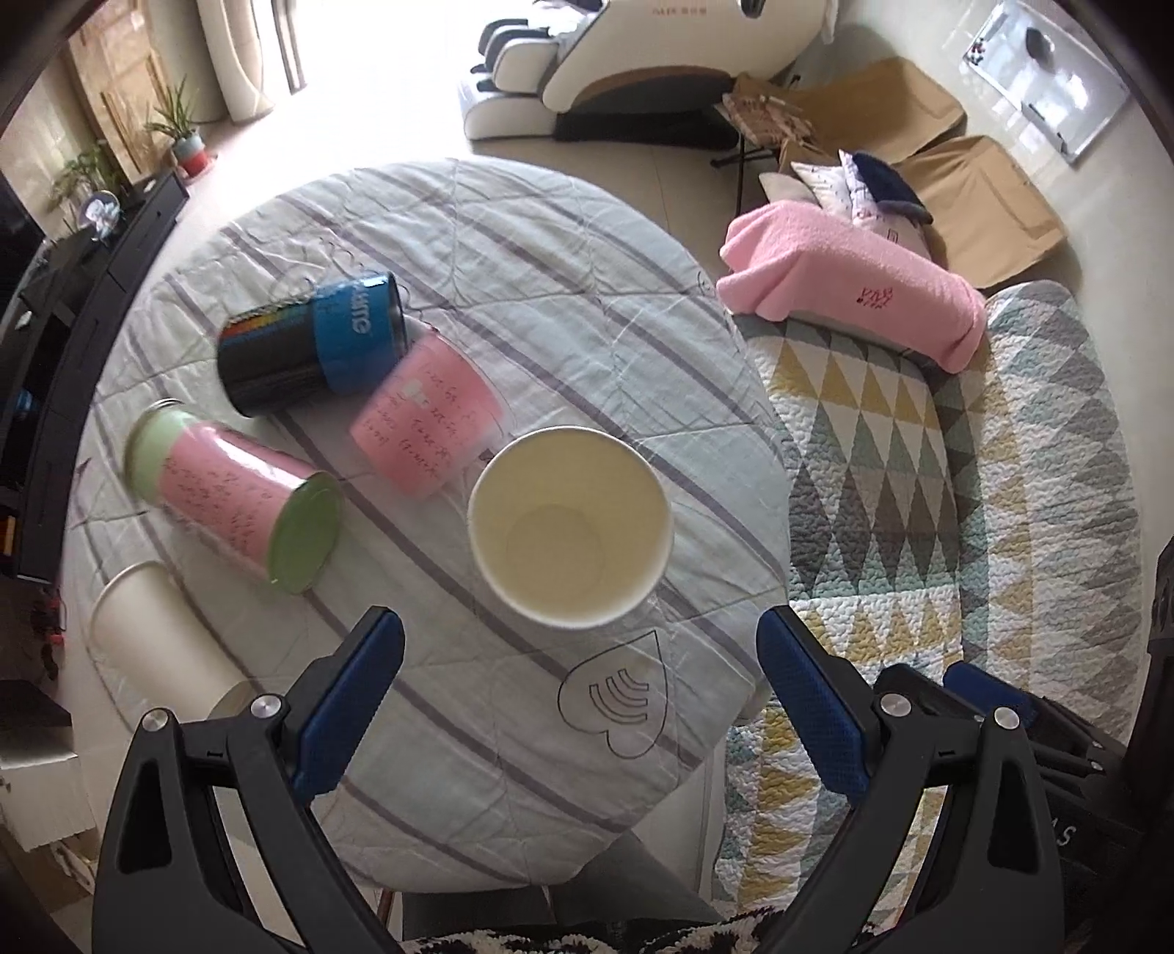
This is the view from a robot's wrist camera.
The paper cup has a depth from the camera of 0.240 meters.
The breadth of the paper cup is about 0.075 meters.
